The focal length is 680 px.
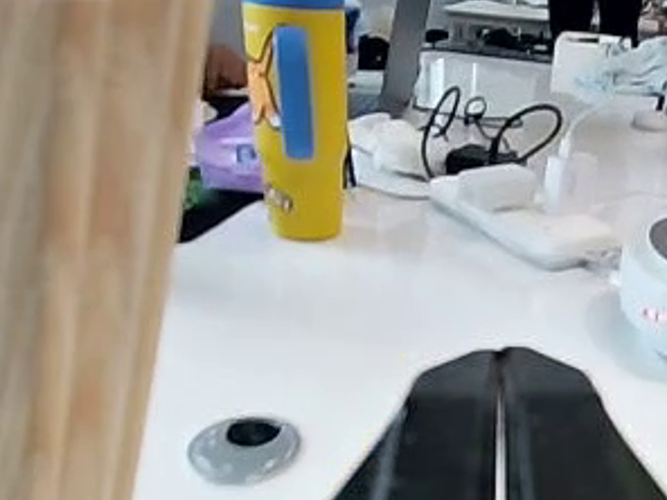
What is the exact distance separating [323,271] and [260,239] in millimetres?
96

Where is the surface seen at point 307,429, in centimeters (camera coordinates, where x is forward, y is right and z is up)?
(38.8, -1.5, -10.1)

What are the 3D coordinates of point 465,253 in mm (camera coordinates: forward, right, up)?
(638, 123, -2)

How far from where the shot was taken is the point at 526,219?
2.113ft

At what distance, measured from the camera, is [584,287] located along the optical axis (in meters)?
0.56

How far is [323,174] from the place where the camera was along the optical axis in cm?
64.7

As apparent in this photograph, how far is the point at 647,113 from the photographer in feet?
3.87

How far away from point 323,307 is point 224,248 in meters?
0.15

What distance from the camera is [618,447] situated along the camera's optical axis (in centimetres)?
6.5

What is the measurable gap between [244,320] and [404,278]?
14.5cm

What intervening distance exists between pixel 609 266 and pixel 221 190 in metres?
0.43

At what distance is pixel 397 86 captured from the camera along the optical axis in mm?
1057

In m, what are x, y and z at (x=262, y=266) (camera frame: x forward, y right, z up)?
(0.610, -0.058, -0.016)

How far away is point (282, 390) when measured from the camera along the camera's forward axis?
427 millimetres

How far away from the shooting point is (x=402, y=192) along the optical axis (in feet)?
2.65

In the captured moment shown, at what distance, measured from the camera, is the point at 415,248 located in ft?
2.13
